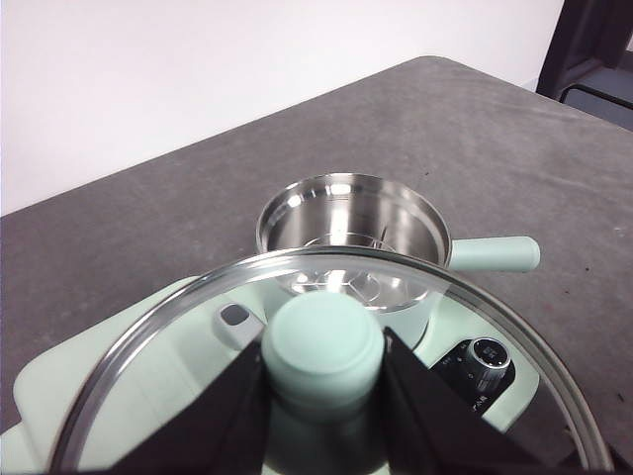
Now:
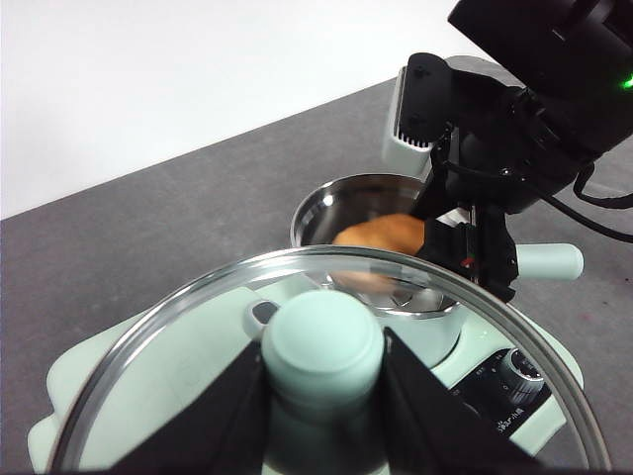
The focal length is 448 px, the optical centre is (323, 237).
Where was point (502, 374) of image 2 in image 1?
[467, 363]
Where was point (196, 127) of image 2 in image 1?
[164, 131]
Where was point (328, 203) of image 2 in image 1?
[294, 204]
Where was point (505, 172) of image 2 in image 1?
moved
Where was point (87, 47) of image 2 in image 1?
[50, 54]
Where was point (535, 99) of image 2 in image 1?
moved
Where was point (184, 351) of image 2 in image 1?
[152, 355]
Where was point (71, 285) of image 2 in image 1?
[40, 293]
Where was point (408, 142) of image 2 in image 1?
moved
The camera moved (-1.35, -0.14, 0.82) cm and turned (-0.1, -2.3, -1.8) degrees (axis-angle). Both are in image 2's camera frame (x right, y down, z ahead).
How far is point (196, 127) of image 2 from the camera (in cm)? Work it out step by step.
Same point in image 1: (164, 131)
Lens distortion: small
Corrected for the turn = (164, 131) rotated by (0.1, 2.3, 1.8) degrees = (187, 127)
Disparity in x = 187 - 196 = -9 px, too small to triangulate
Estimated depth ≈ 66.7 cm
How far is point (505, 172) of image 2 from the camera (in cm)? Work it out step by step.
Same point in image 1: it moved, so can't triangulate
Estimated depth ≈ 26.8 cm
